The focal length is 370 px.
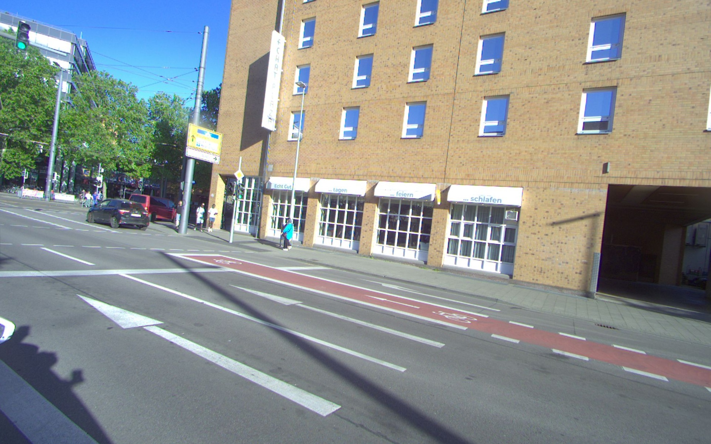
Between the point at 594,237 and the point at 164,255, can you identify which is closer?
the point at 164,255

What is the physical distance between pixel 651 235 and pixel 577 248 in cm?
1705

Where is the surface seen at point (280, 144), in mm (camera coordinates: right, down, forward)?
(-4796, -5307, 22918)

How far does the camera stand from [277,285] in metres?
9.03

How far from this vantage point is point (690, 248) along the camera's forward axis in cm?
2979

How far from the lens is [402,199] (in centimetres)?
1863

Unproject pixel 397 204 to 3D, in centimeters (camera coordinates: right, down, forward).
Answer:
(215, -142, 1921)

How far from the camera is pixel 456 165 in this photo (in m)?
17.1

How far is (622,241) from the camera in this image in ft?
89.1

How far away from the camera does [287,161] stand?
22571mm

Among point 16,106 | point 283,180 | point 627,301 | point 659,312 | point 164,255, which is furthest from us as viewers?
point 16,106

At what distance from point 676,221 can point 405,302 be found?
24.3m

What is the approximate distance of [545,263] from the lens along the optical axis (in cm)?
1500

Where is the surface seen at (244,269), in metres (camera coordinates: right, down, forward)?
(-3.32, 1.08, 10.77)

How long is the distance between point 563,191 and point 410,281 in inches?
294

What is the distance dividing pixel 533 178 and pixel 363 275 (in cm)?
826

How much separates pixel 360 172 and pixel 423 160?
356 cm

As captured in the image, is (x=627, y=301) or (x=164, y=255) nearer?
(x=164, y=255)

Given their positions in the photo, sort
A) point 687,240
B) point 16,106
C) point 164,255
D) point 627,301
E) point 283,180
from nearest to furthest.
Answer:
point 164,255, point 627,301, point 283,180, point 687,240, point 16,106

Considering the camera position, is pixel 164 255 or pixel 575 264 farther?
pixel 575 264

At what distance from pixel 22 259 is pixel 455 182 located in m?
15.2

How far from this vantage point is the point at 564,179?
14.8 metres

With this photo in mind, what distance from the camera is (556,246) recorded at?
583 inches
